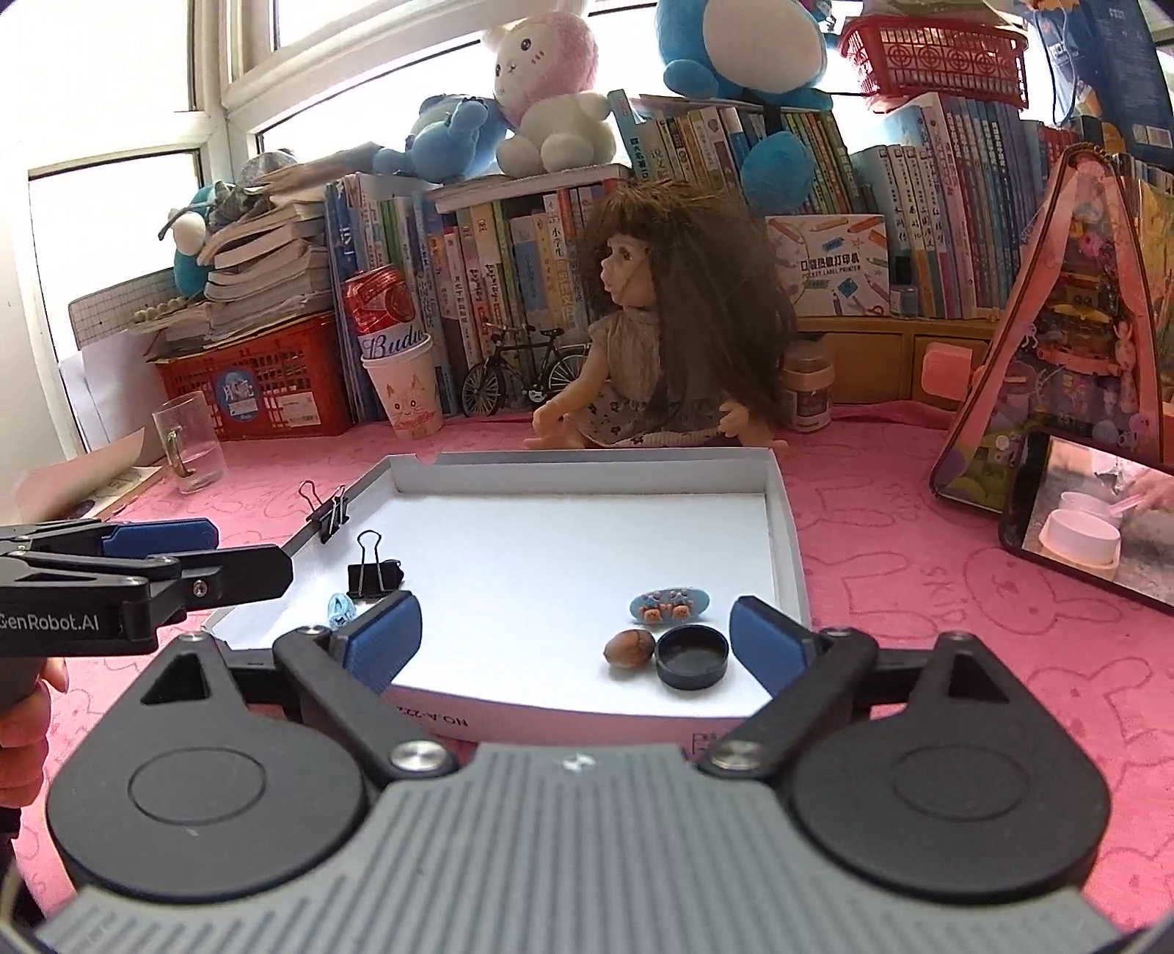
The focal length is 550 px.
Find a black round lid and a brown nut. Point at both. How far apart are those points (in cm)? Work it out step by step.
Black round lid: pixel (690, 654), depth ≈ 23.5 cm
Brown nut: pixel (629, 650), depth ≈ 23.7 cm
Gap across the image ≈ 2.8 cm
Depth gap = 23.7 - 23.5 = 0.2 cm
Total distance = √(gap across the image² + depth gap²) = √(2.8² + 0.2²) = 2.8 cm
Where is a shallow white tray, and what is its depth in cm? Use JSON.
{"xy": [527, 558], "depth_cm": 33.4}
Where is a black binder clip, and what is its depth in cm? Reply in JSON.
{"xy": [373, 577], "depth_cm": 30.9}
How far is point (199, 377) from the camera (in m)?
0.66
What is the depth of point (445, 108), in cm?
54.6
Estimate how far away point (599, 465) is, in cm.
39.0
